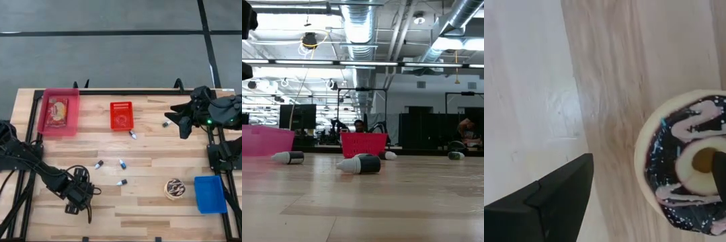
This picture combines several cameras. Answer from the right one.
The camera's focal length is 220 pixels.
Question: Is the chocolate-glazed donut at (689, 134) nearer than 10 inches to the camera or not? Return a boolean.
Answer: True

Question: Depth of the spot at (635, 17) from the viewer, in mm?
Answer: Roughly 135 millimetres.

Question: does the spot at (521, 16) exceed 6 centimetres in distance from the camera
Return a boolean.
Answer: True

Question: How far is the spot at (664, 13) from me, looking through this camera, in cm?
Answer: Roughly 13.2 centimetres.

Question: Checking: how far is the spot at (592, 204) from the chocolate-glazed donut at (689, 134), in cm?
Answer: Roughly 8.5 centimetres.

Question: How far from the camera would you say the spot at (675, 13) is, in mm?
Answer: Roughly 131 millimetres.

